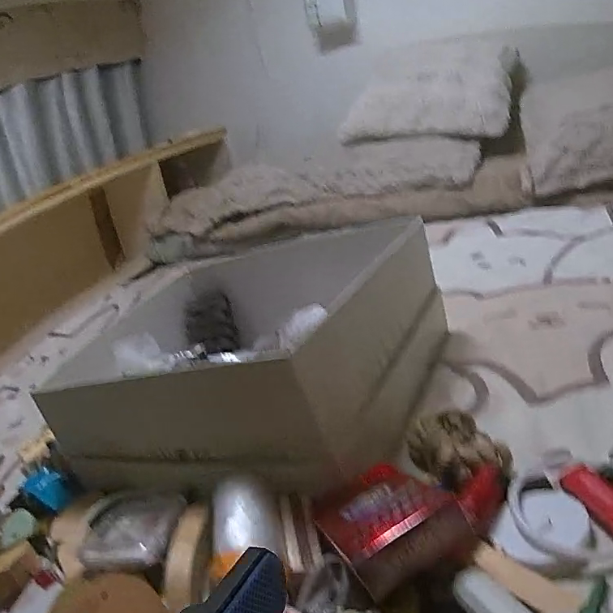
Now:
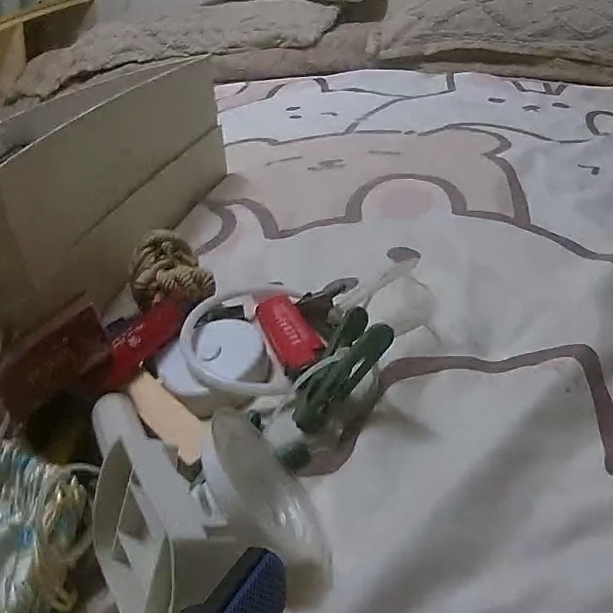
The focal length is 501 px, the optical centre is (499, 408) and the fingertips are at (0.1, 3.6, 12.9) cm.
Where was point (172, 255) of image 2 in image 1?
[464, 429]
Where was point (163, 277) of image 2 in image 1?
[466, 452]
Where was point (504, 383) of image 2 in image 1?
out of view
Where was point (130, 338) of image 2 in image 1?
[466, 515]
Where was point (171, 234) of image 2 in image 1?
[456, 409]
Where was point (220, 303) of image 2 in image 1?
[526, 476]
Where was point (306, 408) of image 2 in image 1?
out of view
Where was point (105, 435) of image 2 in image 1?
[490, 609]
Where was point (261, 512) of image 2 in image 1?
out of view
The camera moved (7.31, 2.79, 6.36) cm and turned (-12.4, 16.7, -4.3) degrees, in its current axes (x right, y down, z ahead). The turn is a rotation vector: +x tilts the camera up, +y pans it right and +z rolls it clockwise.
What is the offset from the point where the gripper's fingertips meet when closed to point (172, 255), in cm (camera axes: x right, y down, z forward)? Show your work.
Same point in image 1: (464, 429)
Lens distortion: too large to triangulate
Depth by eye ≈ 22.7 cm
Right of the camera ≈ -18.3 cm
Down from the camera ≈ -8.6 cm
From the fingertips = (right, down, depth) − fingertips = (-18.3, -8.6, 22.7) − (0.1, 3.6, 12.9) = (-18.4, -12.2, 9.8) cm
Between the fingers? no
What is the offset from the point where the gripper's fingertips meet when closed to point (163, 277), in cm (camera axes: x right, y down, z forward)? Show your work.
Same point in image 1: (466, 452)
Lens distortion: too large to triangulate
Depth by eye ≈ 21.3 cm
Right of the camera ≈ -17.7 cm
Down from the camera ≈ -6.8 cm
From the fingertips = (right, down, depth) − fingertips = (-17.7, -6.8, 21.3) − (0.1, 3.6, 12.9) = (-17.8, -10.4, 8.4) cm
Between the fingers? no
